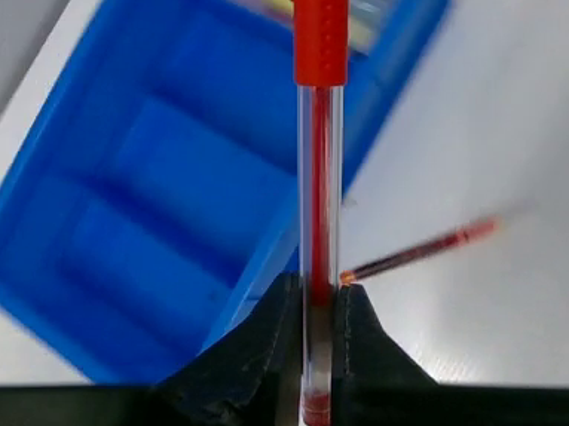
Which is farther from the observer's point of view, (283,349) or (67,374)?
(67,374)

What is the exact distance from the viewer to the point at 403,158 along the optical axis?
0.408 meters

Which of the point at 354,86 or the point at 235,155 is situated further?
the point at 235,155

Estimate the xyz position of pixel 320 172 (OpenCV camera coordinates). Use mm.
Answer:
(7, -8, 119)

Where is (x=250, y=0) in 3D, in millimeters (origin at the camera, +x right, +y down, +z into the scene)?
(-24, -157, 439)

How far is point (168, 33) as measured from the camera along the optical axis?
0.467m

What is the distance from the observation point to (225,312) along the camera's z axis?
347 millimetres

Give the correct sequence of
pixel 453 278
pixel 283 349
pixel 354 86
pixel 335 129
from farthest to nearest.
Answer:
pixel 453 278 > pixel 354 86 > pixel 335 129 > pixel 283 349

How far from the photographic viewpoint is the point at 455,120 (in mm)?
399

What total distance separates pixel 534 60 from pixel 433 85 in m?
0.070

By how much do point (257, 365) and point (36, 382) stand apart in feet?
1.498

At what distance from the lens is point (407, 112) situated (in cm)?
41.1

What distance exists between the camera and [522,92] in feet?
1.266

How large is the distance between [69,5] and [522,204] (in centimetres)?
41.1

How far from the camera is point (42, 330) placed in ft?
1.279

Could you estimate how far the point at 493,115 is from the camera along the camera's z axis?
0.390 metres

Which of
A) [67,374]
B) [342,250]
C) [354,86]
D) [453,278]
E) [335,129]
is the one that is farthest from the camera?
[67,374]

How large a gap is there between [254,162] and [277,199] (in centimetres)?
3.4

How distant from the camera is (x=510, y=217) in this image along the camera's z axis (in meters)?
0.378

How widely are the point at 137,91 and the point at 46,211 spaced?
11.5 centimetres

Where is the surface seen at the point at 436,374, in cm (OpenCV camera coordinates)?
(10.2, 10.9, 38.0)

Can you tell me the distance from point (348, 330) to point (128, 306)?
382 millimetres
